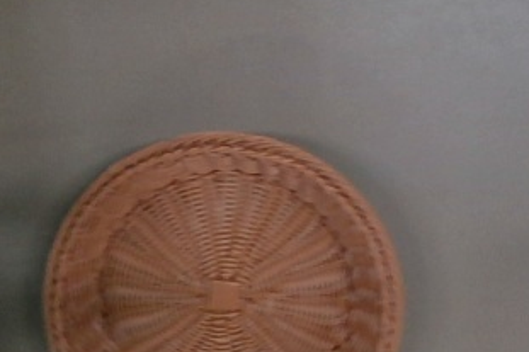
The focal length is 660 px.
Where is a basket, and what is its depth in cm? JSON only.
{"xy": [225, 289], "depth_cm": 58.4}
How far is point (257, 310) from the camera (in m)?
0.59
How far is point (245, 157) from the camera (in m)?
0.53
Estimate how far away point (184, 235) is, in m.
0.57
